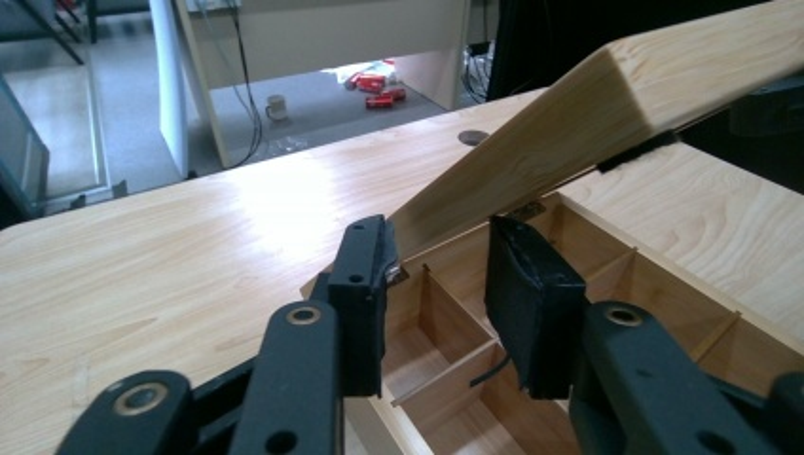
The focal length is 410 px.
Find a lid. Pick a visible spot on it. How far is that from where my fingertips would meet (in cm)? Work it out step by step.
Where the fingertips would meet: pixel (437, 255), depth ~ 11.4 cm
Lid: pixel (668, 72), depth ~ 6.1 cm
Forward = object depth - fingertip depth = 6.1 - 11.4 = -5.3 cm
Right of the fingertips ~ 3.0 cm
Down from the fingertips ~ -3.1 cm
Distance = sqrt(forward**2 + right**2 + down**2) = sqrt((-5.3)**2 + 3.0**2 + (-3.1)**2) = 6.8 cm
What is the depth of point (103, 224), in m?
0.417
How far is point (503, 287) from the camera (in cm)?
9.0
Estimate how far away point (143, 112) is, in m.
2.101
